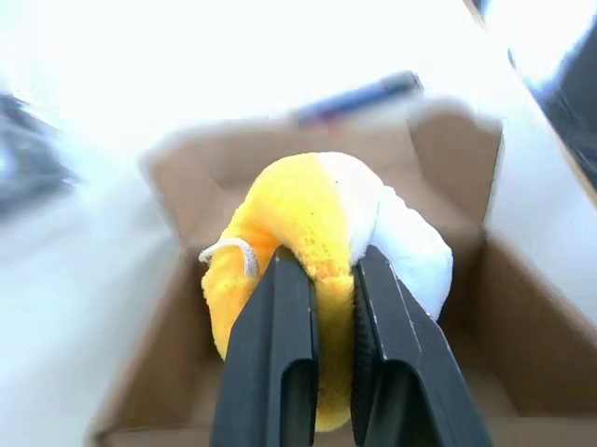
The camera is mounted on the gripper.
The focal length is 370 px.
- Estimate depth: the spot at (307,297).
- 6.7 cm
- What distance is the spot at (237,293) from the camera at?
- 9.6 cm
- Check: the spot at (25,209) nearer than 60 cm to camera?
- Yep
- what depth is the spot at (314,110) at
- 29.1 cm
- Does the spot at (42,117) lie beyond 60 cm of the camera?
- Nope
